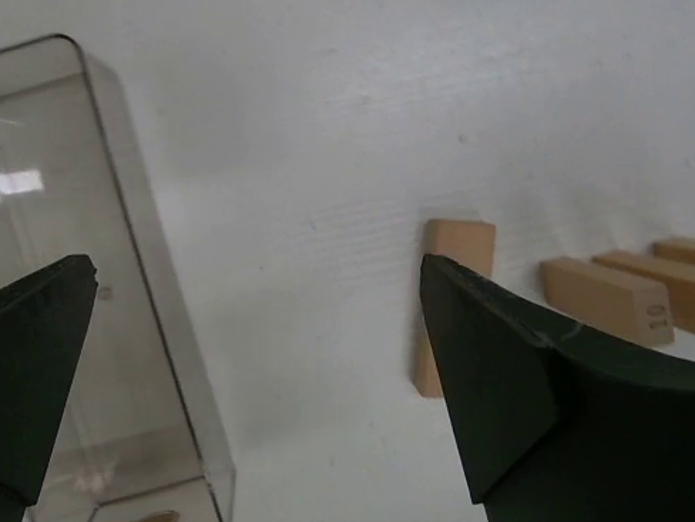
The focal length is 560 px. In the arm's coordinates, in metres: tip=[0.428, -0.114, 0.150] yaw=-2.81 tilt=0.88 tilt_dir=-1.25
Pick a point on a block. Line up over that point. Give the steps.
Block: pixel (627, 305)
Going straight down, the gripper lands at: (260, 235)
Gap right in the picture ~ 0.147 m
Gap up in the picture ~ -0.025 m
Picture right, in the arm's axes = (cos(yaw), sin(yaw)) = (cos(-2.81), sin(-2.81)) = (-0.946, -0.326)
Picture up, in the arm's axes = (-sin(yaw), cos(yaw)) = (0.326, -0.946)
Move = gap right * picture right + gap up * picture up = 0.147 * (-0.946, -0.326) + (-0.025) * (0.326, -0.946) = (-0.147, -0.024) m
New position = tip + move = (0.428, -0.114) + (-0.147, -0.024) = (0.281, -0.138) m
Distance to move = sqrt((-0.147)**2 + (-0.024)**2) = 0.149 m
Lined up before moving (within 0.02 m)? 0.149 >= 0.02, so no
